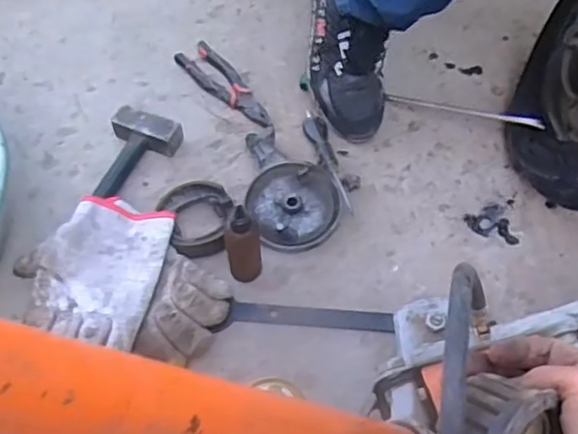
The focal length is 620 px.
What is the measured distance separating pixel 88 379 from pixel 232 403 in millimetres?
82

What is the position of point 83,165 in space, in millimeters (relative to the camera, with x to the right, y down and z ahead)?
(-276, -68, 828)

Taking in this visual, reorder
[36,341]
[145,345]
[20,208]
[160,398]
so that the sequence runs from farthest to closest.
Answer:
[20,208] > [145,345] > [160,398] > [36,341]

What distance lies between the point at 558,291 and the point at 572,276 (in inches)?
1.24

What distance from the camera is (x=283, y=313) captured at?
0.73m

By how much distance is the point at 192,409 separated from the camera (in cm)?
23.0

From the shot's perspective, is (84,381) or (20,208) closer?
(84,381)

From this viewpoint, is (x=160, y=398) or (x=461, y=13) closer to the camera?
(x=160, y=398)

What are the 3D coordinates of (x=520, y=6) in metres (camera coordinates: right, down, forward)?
(0.383, -0.348, 1.022)

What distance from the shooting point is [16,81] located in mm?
895

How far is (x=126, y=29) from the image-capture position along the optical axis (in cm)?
93.1

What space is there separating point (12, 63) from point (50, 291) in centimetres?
40.7

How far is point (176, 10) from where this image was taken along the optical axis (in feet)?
3.17

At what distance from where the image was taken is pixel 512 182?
2.728 feet

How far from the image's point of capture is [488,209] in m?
0.81

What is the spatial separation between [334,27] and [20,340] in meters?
0.69

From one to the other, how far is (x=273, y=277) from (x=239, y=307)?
5.8 cm

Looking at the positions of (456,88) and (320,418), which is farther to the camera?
(456,88)

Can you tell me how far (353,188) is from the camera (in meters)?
0.81

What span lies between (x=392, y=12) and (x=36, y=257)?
0.49 metres

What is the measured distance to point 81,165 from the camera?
82.7 centimetres

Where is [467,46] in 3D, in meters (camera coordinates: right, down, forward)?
(0.277, -0.263, 0.955)

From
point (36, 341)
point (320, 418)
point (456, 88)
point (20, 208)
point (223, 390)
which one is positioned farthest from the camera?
point (456, 88)
